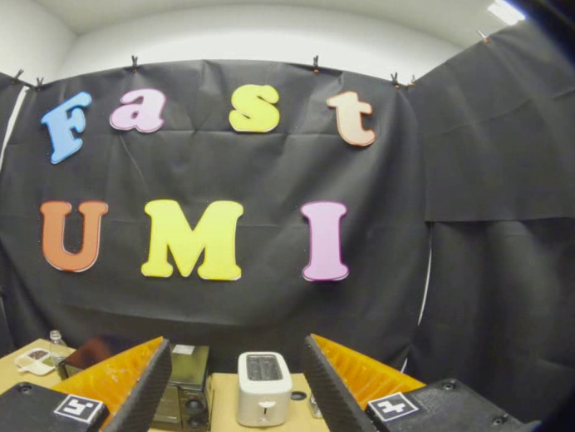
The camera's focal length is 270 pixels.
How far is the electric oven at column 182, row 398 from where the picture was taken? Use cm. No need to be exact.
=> Roughly 37 centimetres from the viewpoint.
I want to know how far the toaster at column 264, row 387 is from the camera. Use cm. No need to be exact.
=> The toaster at column 264, row 387 sits about 46 centimetres away.
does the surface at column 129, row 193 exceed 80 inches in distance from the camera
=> no
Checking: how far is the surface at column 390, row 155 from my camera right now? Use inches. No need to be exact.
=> It's 41 inches away.
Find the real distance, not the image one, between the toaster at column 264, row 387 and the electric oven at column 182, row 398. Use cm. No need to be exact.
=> Best guess: 18 centimetres.
